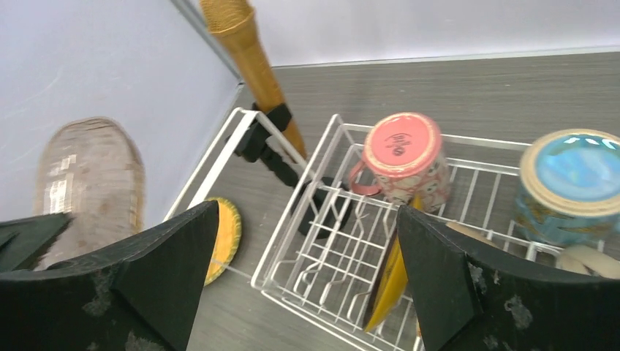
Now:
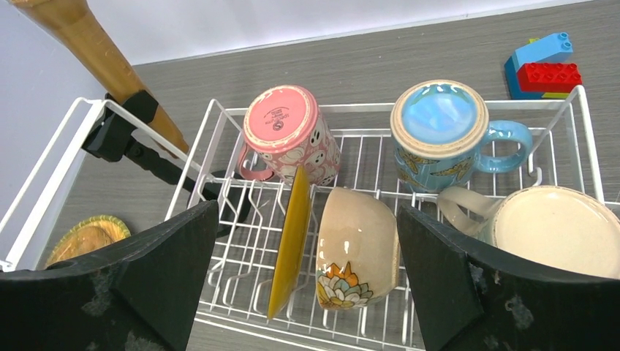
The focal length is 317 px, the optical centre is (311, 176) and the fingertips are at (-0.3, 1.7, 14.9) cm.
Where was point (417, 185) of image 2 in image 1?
[536, 233]
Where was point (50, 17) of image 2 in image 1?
[232, 44]
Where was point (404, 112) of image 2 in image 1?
[540, 160]
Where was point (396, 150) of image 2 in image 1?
[521, 195]
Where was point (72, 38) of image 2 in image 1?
[241, 59]
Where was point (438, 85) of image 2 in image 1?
[588, 137]
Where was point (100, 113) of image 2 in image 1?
[250, 123]
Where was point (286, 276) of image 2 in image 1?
[391, 296]
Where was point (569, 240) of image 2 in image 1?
out of view
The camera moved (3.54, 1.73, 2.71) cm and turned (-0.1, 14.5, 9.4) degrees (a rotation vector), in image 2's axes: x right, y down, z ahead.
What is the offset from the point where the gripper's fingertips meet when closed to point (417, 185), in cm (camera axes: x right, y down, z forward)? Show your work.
In image 1: (536, 233)
Lens distortion: small, but there's too little parallax to triangulate reliably
Depth ≈ 34.1 cm
Right of the camera = (x - centre x) × depth / focal length = (417 - 311) × 34.1 / 317 = 11.4 cm
Down from the camera = (y - centre y) × depth / focal length = (185 - 176) × 34.1 / 317 = 1.0 cm
From the fingertips = (right, down, depth) - fingertips = (11.4, 1.0, 34.1) - (-0.3, 1.7, 14.9) = (11.7, -0.7, 19.2) cm
Between the fingers? no
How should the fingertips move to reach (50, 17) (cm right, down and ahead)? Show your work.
In image 1: (232, 44)
Lens distortion: small
With the camera's turn undone = (232, 44) rotated by (0.1, -14.5, -9.4) degrees = (115, 52)
Disparity in x = 115 - 50 = 65 px
Pixels from centre = 115 - 311 = -196 px
Depth = (focal length × move right - pixels from centre × move ahead) / disparity = (317 × 3.54 - (-196) × 2.71) / 65 = (1122.18 - (-531.16)) / 65 = 1653.34 / 65 = 25.4 cm
Right of the camera ≈ -21.2 cm
Down from the camera ≈ -12.8 cm
From the fingertips = (right, down, depth) - fingertips = (-21.2, -12.8, 25.4) - (-0.3, 1.7, 14.9) = (-20.9, -14.5, 10.5) cm
Between the fingers? no
